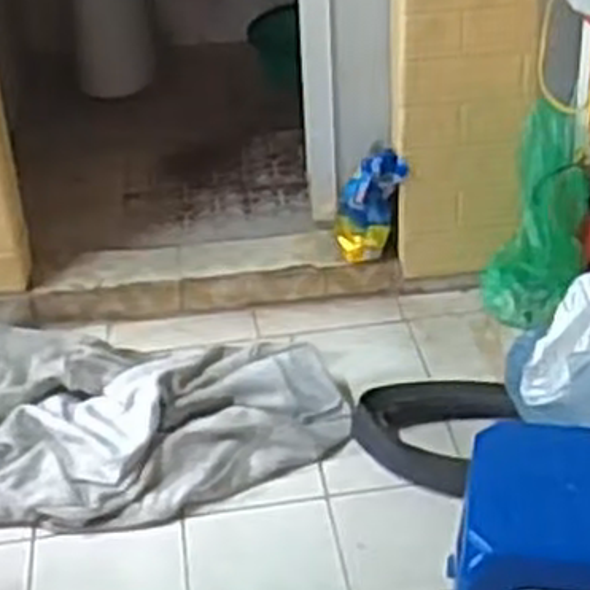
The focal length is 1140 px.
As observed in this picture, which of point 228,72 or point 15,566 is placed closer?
point 15,566

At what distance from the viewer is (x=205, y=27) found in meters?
2.627

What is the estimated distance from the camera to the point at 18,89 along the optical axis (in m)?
2.578

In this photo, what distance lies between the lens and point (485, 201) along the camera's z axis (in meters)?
1.825

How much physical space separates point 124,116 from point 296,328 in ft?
2.918

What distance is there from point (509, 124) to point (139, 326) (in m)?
0.675

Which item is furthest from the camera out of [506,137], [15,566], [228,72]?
[228,72]

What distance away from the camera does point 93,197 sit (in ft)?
6.922

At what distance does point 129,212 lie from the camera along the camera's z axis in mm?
2149

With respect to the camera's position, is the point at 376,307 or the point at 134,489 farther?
the point at 376,307

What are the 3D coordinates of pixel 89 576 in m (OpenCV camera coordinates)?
(-0.258, 0.354, 1.446)

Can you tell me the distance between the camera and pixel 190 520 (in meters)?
1.511

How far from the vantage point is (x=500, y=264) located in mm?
1766

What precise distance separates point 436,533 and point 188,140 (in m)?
1.269

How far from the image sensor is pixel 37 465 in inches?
60.88

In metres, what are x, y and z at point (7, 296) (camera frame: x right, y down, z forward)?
(-0.456, 0.002, 1.822)

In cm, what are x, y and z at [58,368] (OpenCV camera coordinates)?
(-34.5, 10.7, 167.4)

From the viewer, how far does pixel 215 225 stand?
6.732 ft

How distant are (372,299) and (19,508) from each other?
0.668 meters

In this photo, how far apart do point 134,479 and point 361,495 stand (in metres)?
0.307

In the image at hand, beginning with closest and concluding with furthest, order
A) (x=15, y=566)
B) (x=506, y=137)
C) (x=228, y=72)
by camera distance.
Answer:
(x=15, y=566)
(x=506, y=137)
(x=228, y=72)

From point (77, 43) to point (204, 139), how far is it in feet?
1.124

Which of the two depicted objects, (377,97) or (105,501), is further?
(377,97)
